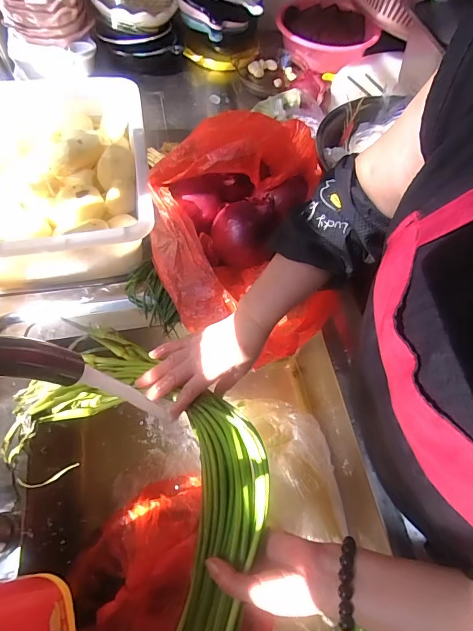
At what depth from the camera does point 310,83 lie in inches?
29.62

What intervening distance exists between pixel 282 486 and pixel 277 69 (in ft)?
2.870

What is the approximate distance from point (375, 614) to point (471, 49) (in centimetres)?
40.7

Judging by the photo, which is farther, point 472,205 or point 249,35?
point 249,35

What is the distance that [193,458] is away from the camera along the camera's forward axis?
64.0 cm

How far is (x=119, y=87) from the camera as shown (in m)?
0.647

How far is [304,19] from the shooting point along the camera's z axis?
85.4 centimetres

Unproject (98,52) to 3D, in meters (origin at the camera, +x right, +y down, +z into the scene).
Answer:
(-0.283, -0.538, 0.800)

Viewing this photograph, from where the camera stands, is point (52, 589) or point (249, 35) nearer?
point (52, 589)

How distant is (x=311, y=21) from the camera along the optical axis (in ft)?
2.798

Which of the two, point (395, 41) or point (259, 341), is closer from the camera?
point (259, 341)

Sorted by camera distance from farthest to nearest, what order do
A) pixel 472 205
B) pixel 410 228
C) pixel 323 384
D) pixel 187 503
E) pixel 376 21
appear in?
pixel 376 21 > pixel 323 384 > pixel 187 503 > pixel 410 228 > pixel 472 205

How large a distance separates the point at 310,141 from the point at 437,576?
55.4cm

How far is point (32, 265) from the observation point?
552 millimetres

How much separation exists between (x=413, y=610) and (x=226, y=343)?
0.955 feet

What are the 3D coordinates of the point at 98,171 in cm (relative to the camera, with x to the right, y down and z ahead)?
(-21.0, -21.8, 59.0)

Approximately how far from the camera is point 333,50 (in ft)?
2.705

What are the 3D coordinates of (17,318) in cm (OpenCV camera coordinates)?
(-31.6, 0.5, 55.8)

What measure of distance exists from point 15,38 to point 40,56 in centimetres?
6.1

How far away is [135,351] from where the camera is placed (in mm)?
472

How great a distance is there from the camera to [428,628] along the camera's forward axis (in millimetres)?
293

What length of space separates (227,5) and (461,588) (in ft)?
3.177

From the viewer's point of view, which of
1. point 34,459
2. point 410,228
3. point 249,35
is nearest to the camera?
point 410,228
